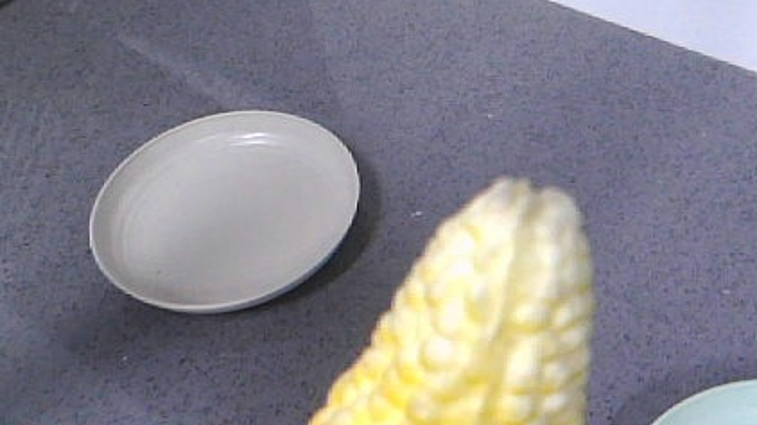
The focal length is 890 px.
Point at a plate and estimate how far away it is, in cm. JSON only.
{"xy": [234, 205], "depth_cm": 69.9}
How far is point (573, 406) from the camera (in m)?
0.104
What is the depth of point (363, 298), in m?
0.624
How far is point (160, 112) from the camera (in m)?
0.784
